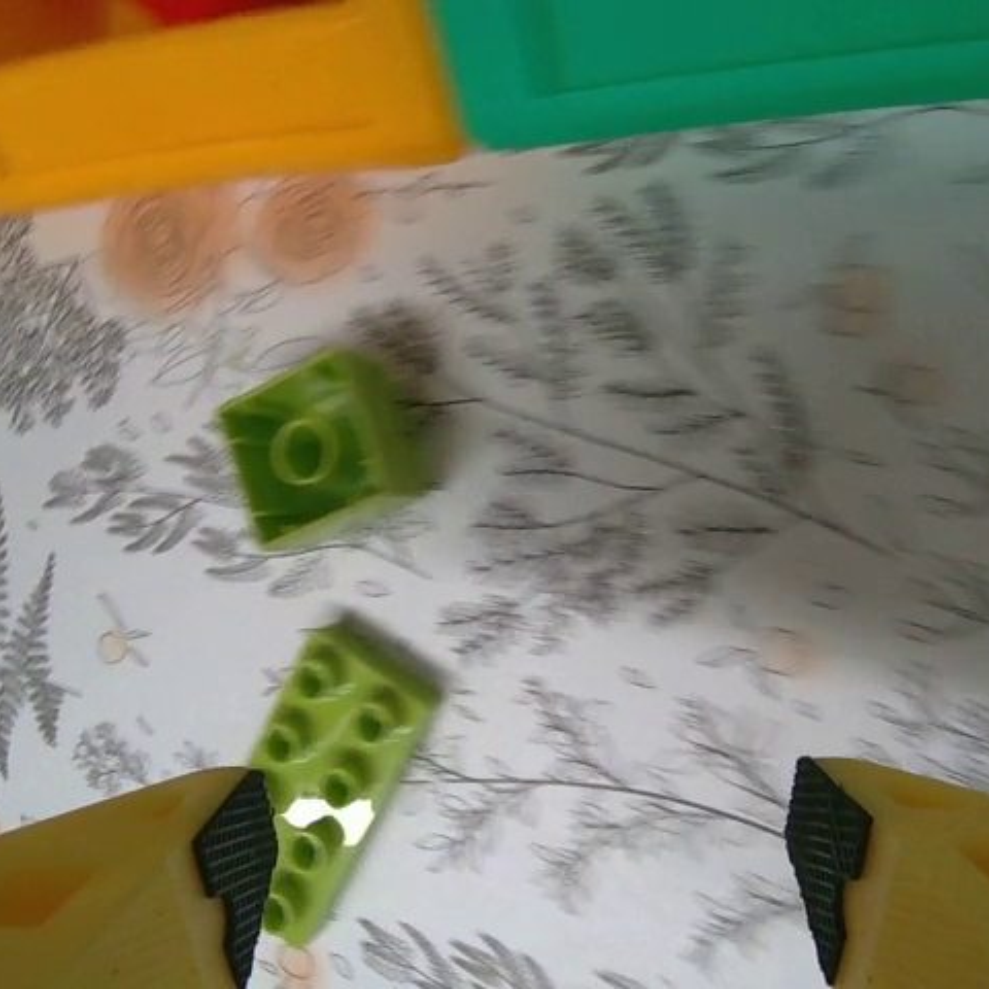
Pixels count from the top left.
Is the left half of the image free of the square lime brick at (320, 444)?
no

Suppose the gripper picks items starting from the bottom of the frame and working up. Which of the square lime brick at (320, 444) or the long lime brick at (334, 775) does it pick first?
the long lime brick

